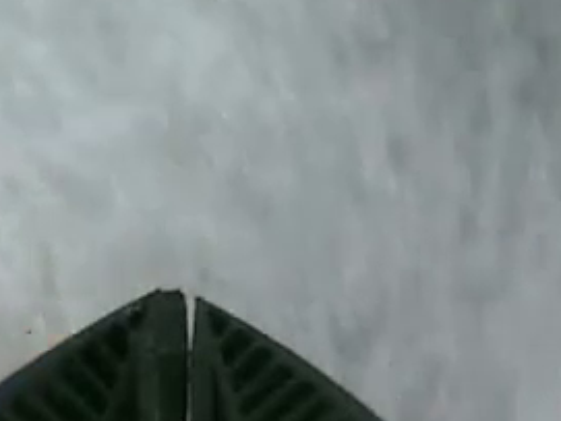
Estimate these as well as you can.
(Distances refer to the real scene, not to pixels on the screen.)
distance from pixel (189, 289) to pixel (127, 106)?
1.7 in
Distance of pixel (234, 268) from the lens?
8.2 in
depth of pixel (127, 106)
7.7 in
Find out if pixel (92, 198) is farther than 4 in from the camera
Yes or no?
yes
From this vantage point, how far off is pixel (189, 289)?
8.2 in
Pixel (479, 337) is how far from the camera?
8.6 in
